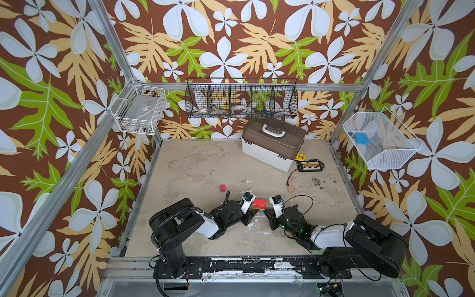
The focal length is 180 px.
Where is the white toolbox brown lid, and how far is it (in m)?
(274, 142), 0.964 m
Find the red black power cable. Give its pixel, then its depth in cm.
(287, 184), 100.9 cm
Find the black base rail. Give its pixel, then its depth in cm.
(308, 267), 75.5 cm
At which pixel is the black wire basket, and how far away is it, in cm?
(209, 97), 98.0 cm
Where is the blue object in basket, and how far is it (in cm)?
(361, 138), 87.2 cm
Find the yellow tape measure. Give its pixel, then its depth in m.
(300, 157), 1.112 m
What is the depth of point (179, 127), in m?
1.186
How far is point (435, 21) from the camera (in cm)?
61.9
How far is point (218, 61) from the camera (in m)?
0.858
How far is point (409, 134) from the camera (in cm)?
69.9
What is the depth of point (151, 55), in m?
0.847
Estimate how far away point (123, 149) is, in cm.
88.8
